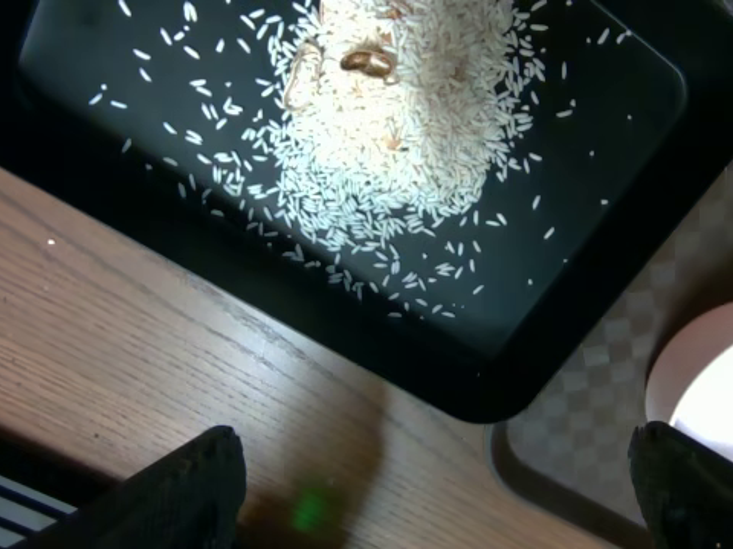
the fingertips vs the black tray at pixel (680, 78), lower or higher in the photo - lower
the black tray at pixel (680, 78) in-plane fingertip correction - 11 centimeters right, 6 centimeters up
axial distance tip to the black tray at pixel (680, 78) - 16 centimeters
